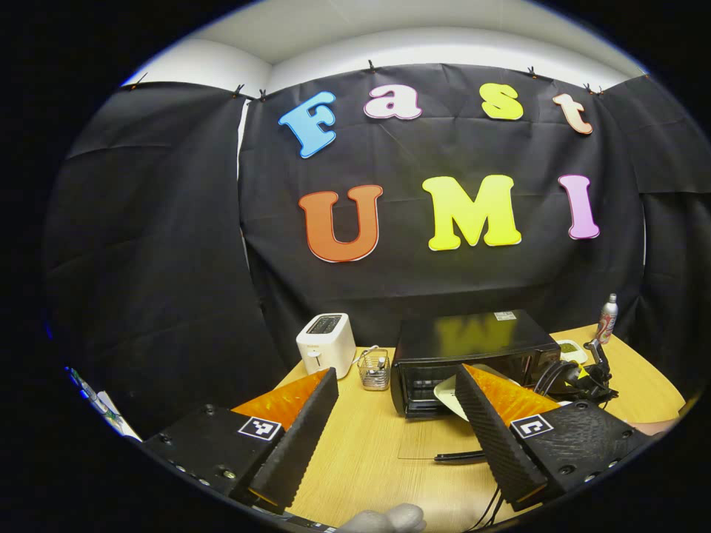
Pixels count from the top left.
[INFO] range offset the white toaster at pixel <326, 343> behind the point at <518, 366>: 23.3cm
[INFO] the point at <338, 155>/the wooden counter at pixel <372, 443> farther from lens: the point at <338, 155>
[INFO] line length the point at <262, 300> to the white toaster at pixel <326, 343>: 42.2cm
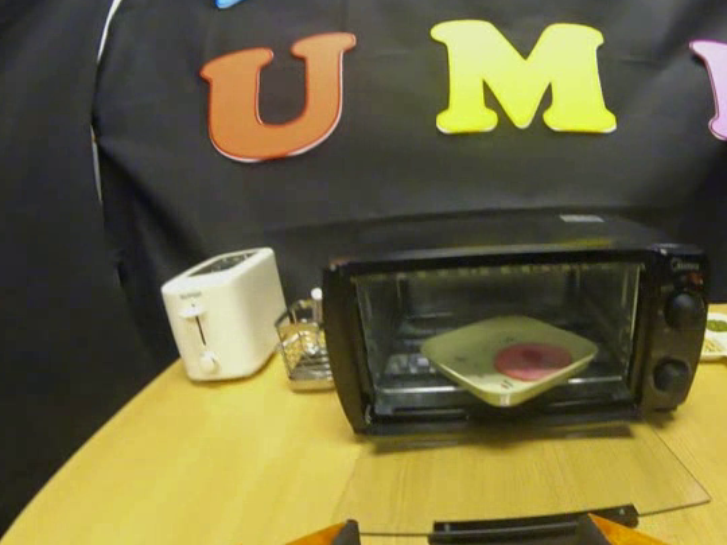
[INFO] range offset the point at <146, 478> behind the point at <660, 351>: 6.2cm
[INFO] the point at <408, 372>/the oven door at pixel <517, 486> farther from lens: the point at <408, 372>
[INFO] line length the oven door at pixel <517, 486> to the point at <579, 84>: 75.3cm
